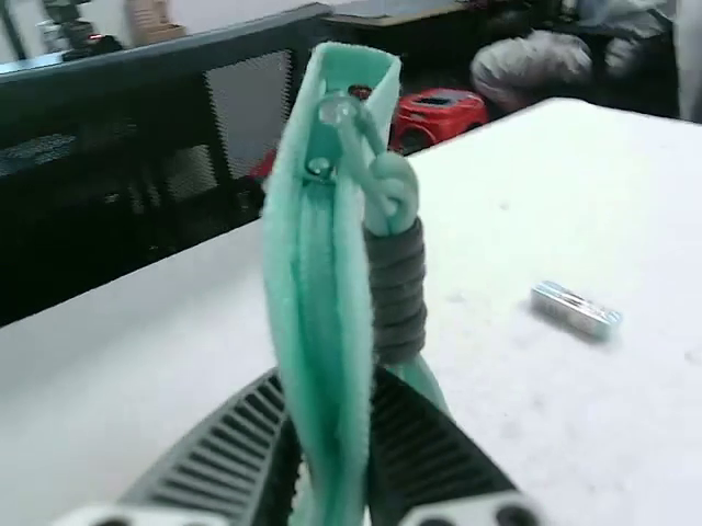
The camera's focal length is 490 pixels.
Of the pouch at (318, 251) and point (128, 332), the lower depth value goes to the pouch at (318, 251).
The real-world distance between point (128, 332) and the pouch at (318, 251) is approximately 34.9 cm.
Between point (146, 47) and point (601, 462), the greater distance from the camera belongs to point (146, 47).
